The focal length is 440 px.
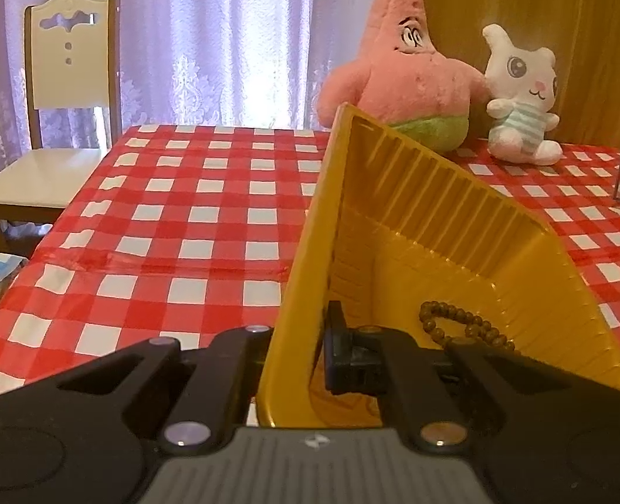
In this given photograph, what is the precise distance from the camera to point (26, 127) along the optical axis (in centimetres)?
133.5

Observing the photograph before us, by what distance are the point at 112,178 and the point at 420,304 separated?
13.91 inches

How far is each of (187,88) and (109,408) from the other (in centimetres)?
145.7

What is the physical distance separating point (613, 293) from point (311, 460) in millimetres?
388

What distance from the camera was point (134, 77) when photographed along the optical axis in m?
1.30

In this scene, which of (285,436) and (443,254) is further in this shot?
(443,254)

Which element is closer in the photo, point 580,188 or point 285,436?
point 285,436

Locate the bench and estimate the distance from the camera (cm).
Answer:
(187, 206), 41.2 cm

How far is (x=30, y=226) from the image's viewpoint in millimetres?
1250

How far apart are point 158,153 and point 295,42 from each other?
3.214 ft

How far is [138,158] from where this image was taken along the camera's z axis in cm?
49.0

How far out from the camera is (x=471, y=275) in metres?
0.34

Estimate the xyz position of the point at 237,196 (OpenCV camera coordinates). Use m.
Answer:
(-0.072, -0.055, 0.433)

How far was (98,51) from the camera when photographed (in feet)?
3.84

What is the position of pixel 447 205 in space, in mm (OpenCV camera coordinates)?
(107, -35, 327)

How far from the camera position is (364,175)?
320mm

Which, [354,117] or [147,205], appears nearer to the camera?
[354,117]

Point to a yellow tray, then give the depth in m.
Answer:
(421, 217), 0.333 m

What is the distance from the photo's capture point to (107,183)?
17.15 inches
